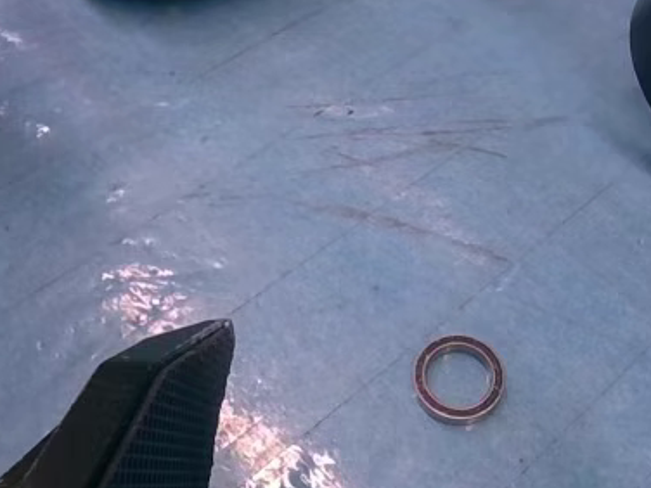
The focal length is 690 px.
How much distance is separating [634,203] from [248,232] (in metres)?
0.106

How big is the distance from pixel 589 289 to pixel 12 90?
181 millimetres

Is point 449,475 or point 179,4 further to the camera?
point 179,4

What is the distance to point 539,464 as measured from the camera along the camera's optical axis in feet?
0.478

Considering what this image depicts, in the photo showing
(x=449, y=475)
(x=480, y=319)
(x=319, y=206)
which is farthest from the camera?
(x=319, y=206)

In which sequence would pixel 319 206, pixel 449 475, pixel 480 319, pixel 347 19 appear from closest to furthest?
1. pixel 449 475
2. pixel 480 319
3. pixel 319 206
4. pixel 347 19

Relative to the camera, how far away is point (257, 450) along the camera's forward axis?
15.2 centimetres

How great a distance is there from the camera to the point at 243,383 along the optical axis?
0.528ft

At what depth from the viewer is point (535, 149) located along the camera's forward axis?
0.196 meters

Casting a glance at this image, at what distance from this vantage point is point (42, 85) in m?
0.221

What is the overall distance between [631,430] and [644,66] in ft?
0.308

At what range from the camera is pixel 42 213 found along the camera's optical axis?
0.193m

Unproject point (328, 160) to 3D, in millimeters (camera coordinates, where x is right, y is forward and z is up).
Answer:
(1, 198, 24)

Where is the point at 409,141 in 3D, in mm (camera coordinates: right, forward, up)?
(25, 200, 30)

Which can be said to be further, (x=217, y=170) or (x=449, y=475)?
(x=217, y=170)

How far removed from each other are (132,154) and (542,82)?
4.95 inches

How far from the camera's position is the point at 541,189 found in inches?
7.38

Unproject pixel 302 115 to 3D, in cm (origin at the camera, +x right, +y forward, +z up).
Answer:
(-0.7, 20.8, 3.9)

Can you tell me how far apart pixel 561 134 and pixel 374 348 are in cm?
8.9

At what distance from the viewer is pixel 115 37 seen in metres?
0.232

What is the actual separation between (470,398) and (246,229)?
7.4 cm

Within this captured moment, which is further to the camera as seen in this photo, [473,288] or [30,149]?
[30,149]

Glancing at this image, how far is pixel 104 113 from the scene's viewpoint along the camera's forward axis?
0.697 ft
